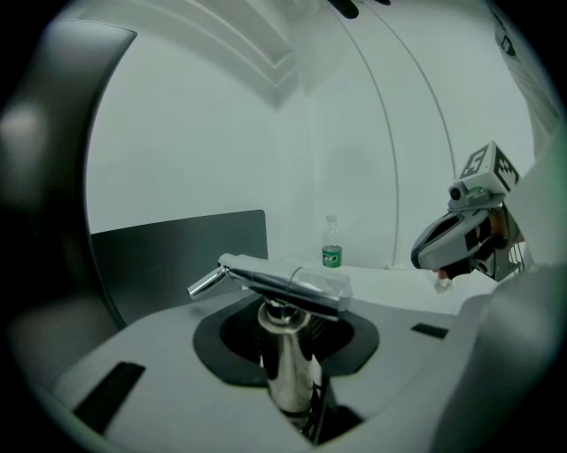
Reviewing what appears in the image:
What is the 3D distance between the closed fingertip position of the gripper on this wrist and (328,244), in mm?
327

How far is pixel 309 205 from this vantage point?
657mm

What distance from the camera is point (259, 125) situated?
1.567ft

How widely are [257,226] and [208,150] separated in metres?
0.27

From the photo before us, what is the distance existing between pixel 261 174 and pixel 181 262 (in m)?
0.41

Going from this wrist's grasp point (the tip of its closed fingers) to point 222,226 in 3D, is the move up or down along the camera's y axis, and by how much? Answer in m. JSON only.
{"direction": "up", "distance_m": 0.052}

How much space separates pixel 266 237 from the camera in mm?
462

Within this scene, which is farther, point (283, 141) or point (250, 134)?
point (283, 141)

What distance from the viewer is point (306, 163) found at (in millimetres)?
621

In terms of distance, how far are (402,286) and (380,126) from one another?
0.67m

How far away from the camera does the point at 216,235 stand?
297mm

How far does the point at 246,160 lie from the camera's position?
0.43 metres

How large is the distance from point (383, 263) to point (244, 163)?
2.423ft

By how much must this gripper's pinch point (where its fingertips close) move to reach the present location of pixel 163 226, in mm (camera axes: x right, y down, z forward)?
(-228, -52, 85)

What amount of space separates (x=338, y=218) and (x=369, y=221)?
5.81 inches

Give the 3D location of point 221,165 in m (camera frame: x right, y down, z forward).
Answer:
(-0.184, -0.177, 0.349)

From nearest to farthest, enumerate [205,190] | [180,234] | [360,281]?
1. [180,234]
2. [205,190]
3. [360,281]

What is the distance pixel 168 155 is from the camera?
224 millimetres

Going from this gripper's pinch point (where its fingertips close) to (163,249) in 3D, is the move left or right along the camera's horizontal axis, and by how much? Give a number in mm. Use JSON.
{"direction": "left", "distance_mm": 230}

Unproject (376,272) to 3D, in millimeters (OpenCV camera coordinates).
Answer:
(340, 177, 424)

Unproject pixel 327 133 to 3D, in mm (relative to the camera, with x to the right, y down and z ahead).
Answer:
(217, -468, 580)

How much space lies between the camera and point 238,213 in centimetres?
35.5

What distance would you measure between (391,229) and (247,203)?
0.62 m

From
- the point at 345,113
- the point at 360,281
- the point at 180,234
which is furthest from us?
the point at 345,113

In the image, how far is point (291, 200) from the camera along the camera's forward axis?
66.7 cm

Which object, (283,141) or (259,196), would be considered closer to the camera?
(259,196)

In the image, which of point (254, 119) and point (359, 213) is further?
point (359, 213)
